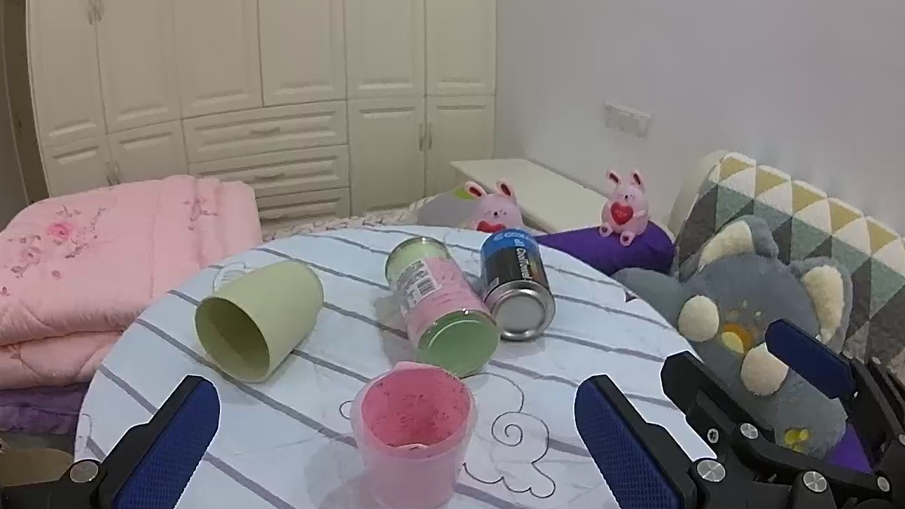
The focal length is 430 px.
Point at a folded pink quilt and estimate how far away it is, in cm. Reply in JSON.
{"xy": [73, 271], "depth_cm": 77.9}
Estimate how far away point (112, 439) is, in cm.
25.1
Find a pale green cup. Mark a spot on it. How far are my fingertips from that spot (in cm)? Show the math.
Where the fingertips would meet: pixel (393, 367), depth: about 13.1 cm
Pale green cup: pixel (261, 321), depth: about 30.0 cm
Forward = object depth - fingertip depth = 30.0 - 13.1 = 16.9 cm
Right of the fingertips: about -9.6 cm
Down from the fingertips: about 1.3 cm
Total distance = sqrt(forward^2 + right^2 + down^2) = sqrt(16.9^2 + (-9.6)^2 + 1.3^2) = 19.5 cm
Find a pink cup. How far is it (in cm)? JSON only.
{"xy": [413, 434], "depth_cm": 26.0}
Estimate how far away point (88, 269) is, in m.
0.797
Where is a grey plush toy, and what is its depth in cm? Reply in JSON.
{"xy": [760, 334], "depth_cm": 54.8}
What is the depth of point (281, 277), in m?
0.350
